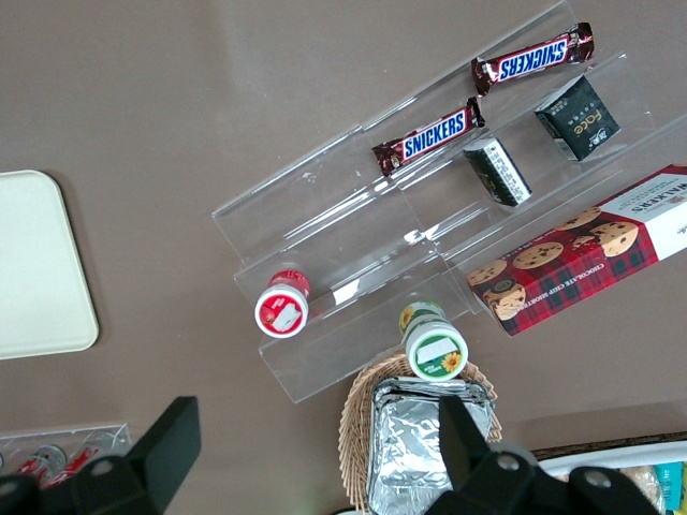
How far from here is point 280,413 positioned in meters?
0.64

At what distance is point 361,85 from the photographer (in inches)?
21.25

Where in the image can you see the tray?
(38, 268)

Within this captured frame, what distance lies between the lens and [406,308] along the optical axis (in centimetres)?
42.8

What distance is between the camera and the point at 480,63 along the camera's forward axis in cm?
50.2

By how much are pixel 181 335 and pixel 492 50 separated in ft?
1.84

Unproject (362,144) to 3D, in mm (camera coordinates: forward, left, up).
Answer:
(551, -16, 143)

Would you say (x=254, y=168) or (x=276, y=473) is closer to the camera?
(x=254, y=168)

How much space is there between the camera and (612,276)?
381 millimetres

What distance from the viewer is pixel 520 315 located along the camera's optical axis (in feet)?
1.27

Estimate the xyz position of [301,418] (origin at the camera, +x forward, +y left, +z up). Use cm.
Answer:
(64.8, 7.4, -25.1)

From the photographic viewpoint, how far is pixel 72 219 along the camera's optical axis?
1.866ft

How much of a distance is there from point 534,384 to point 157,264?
0.57m

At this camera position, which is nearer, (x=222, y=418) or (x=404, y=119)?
(x=404, y=119)

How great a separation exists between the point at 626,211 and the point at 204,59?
0.50 meters

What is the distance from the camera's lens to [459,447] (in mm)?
114

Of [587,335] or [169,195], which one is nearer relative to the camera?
[169,195]

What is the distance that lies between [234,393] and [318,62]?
47.6 cm
